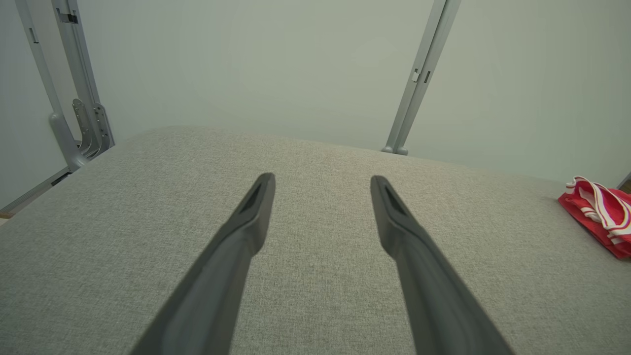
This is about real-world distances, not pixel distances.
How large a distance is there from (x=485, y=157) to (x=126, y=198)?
943 mm

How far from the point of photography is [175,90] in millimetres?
616

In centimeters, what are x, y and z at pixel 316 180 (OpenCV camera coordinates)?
(0.4, 1.1, 34.0)

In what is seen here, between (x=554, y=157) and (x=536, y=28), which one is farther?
(x=554, y=157)

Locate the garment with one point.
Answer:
[599, 221]

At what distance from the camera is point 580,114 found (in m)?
0.691

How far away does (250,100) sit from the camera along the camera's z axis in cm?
65.2

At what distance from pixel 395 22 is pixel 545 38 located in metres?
0.411

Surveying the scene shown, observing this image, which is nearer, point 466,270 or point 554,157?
point 466,270

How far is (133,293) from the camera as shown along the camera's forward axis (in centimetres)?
18.4

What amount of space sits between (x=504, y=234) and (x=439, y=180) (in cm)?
11.9

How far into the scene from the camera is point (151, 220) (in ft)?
0.794

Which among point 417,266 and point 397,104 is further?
point 397,104

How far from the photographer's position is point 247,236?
0.266 feet

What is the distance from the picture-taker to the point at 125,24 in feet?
1.706

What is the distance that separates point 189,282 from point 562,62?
967 millimetres

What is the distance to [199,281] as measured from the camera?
0.064 m

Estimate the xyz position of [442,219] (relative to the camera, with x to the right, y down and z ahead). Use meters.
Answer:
(0.167, 0.060, 0.312)
